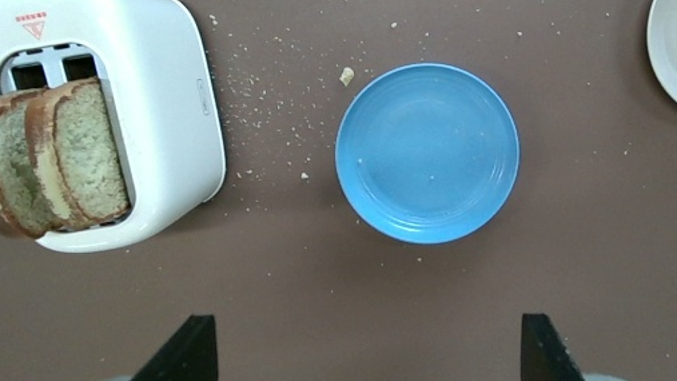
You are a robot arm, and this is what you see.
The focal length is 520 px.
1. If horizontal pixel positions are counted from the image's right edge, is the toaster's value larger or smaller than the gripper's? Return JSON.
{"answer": "larger"}
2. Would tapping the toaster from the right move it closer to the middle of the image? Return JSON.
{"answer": "no"}
